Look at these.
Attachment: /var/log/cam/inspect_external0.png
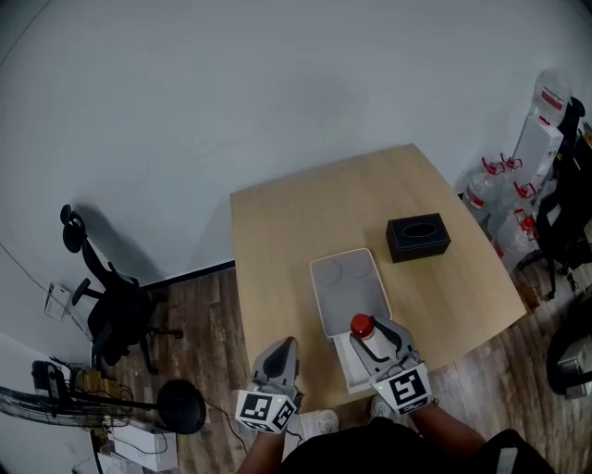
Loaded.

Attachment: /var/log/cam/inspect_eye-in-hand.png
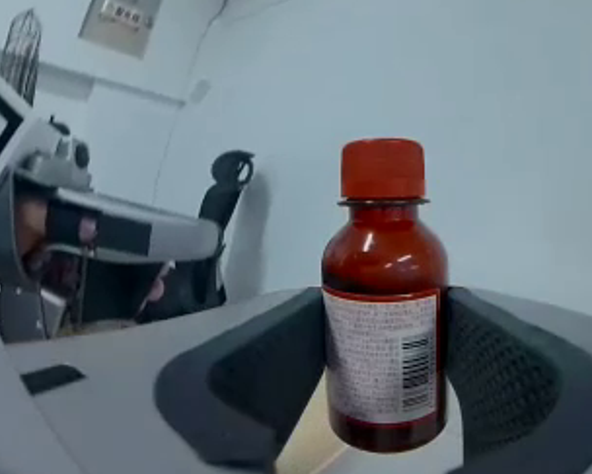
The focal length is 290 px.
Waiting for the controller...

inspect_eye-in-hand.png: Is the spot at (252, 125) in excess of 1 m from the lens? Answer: Yes.
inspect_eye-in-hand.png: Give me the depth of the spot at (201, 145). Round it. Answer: Close to 2.0 m.
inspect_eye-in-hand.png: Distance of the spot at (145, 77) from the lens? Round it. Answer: 1.8 m from the camera.
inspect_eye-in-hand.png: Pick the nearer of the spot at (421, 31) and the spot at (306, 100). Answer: It's the spot at (421, 31).
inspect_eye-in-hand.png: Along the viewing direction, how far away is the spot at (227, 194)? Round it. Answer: I'd say 1.3 m.
